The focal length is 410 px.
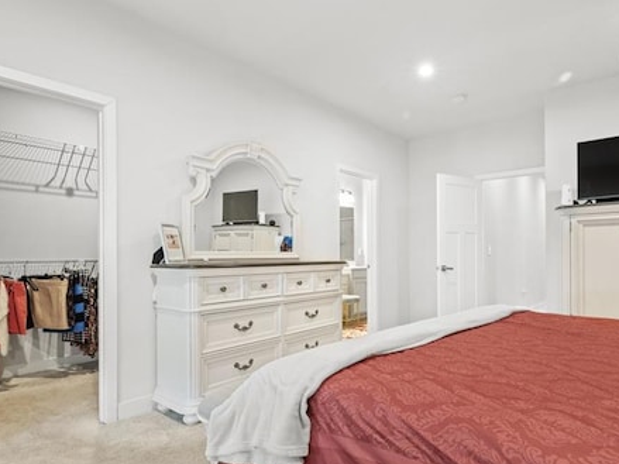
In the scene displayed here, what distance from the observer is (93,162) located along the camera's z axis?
167 inches

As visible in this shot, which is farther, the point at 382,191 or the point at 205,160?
the point at 382,191

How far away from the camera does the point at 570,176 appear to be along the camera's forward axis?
3643 millimetres

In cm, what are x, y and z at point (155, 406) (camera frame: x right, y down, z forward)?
(-102, 117, 278)

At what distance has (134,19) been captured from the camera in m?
2.91

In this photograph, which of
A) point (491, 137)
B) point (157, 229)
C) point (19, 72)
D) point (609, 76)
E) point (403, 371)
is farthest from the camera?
point (491, 137)

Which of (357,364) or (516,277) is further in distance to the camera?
(516,277)

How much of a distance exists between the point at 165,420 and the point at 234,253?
1.23m

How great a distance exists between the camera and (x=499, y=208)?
6.17 m

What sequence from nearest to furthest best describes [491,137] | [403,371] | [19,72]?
1. [403,371]
2. [19,72]
3. [491,137]

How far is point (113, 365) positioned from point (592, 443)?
2628mm

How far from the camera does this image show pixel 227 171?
330 centimetres

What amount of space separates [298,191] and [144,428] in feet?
7.53

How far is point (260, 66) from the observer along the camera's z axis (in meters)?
3.59

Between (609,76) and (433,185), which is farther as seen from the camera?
(433,185)

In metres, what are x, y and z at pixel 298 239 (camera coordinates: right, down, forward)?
(-0.09, 0.07, 3.78)

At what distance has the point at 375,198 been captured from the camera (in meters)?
4.94

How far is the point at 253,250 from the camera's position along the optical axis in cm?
332

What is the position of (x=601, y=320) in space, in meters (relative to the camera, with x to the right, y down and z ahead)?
(1.44, 0.44, 1.88)

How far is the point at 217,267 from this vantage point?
264 centimetres

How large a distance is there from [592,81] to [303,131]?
8.75 feet

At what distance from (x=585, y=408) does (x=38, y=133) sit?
4.49 meters

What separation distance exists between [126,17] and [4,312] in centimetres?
230
